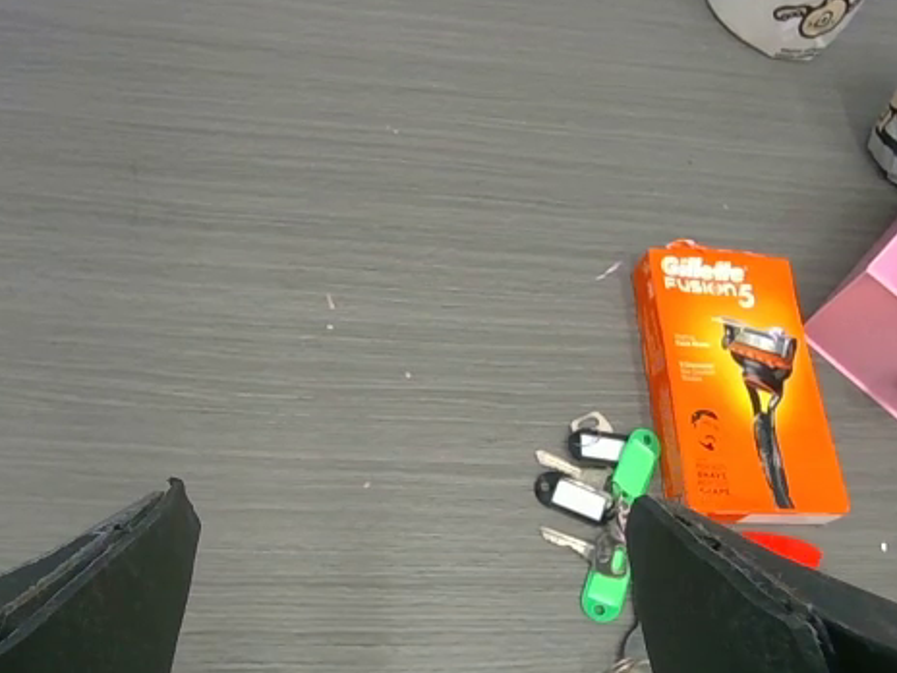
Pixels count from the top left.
<question>If this photo were rotated 180 degrees, would the orange razor box seen at [749, 453] end up left of centre? Return JSON.</question>
<answer>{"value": "yes"}</answer>
<question>Which way does the orange razor box seen at [749, 453] travel if it's shoved inward, toward the photo's middle, left or right? Return JSON.</question>
<answer>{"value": "left"}</answer>
